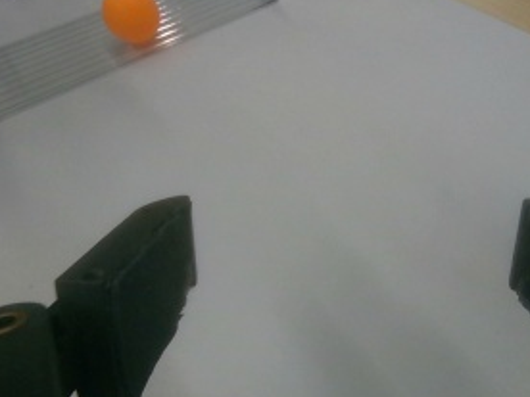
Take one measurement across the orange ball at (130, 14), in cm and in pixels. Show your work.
Real span ≈ 3.9 cm
Edge pixels: (102, 14), (158, 14)
Span in the image = 158 - 102 = 56 px
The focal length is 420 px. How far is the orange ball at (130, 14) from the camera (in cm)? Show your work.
Distance = focal length · real span / span in the image = 420 · 3.9 / 56 = 29.2 cm
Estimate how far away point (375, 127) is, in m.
0.26
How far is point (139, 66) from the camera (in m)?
0.31
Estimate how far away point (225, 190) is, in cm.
23.6
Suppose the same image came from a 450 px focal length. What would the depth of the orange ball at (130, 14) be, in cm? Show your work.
Distance = focal length · real span / span in the image = 450 · 3.9 / 56 = 31.3 cm
